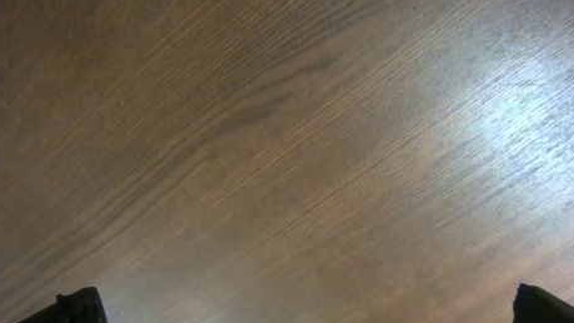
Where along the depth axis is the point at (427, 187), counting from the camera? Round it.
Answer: 28 centimeters
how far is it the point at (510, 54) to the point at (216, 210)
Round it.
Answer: 22 centimeters
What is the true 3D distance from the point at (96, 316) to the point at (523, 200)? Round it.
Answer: 29 centimeters
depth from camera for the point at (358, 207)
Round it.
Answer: 29 centimeters
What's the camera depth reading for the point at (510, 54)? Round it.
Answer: 25 centimeters
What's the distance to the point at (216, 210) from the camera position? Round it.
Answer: 29 centimeters
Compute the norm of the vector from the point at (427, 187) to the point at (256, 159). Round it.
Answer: 12 centimeters
